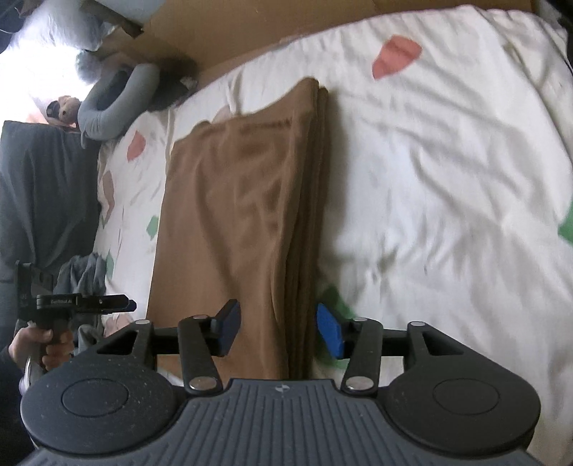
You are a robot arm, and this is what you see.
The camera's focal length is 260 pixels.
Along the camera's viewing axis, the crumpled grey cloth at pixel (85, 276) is 504 millimetres out.
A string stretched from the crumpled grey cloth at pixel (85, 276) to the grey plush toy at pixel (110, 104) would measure 471 millimetres.
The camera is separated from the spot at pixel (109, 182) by 592 millimetres.
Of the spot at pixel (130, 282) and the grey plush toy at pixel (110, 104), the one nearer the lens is the spot at pixel (130, 282).
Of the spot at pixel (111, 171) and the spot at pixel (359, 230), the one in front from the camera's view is the spot at pixel (359, 230).
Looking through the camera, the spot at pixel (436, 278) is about 155 millimetres away.
